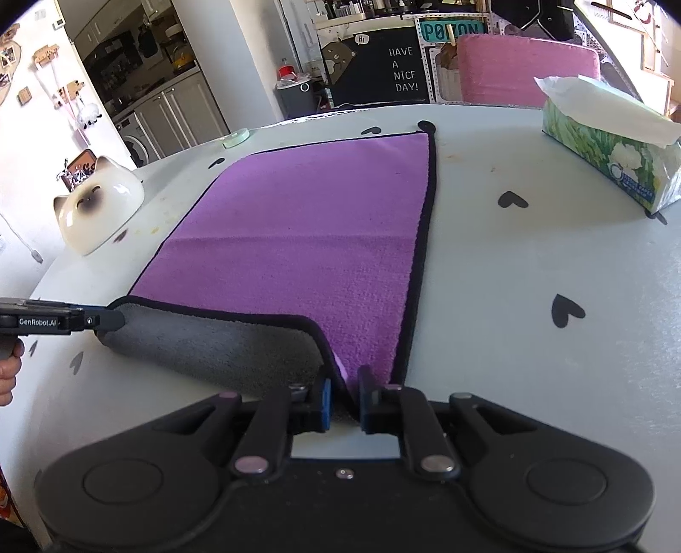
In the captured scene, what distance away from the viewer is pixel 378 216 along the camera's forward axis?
0.825ft

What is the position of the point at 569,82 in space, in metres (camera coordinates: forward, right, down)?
(0.218, 0.239, -0.229)

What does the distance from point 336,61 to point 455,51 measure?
72.7 centimetres

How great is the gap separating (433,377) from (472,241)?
0.354 feet

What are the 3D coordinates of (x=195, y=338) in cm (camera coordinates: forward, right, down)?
(18.5, -9.8, 2.8)

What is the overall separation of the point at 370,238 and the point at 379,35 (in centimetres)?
178.0

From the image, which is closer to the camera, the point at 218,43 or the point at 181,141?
the point at 218,43

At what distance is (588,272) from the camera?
0.17 m

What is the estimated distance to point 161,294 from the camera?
0.26 metres

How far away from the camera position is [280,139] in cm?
43.5

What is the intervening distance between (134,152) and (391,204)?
3.10 metres

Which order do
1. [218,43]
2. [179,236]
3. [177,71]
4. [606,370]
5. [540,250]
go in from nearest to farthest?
[606,370]
[540,250]
[179,236]
[218,43]
[177,71]

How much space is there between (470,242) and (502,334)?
0.08m

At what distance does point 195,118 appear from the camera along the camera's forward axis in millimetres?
1971

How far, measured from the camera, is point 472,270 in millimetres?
199

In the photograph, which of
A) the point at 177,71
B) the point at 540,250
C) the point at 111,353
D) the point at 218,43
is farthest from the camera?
the point at 177,71

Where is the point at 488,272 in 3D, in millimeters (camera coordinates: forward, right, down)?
(195, 93, -15)

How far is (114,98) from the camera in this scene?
6.966 ft

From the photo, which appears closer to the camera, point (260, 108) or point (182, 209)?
point (182, 209)

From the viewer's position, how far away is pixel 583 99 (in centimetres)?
20.5

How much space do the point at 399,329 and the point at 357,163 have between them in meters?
0.21

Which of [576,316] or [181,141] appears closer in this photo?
[576,316]

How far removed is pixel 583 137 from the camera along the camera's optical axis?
0.716 ft
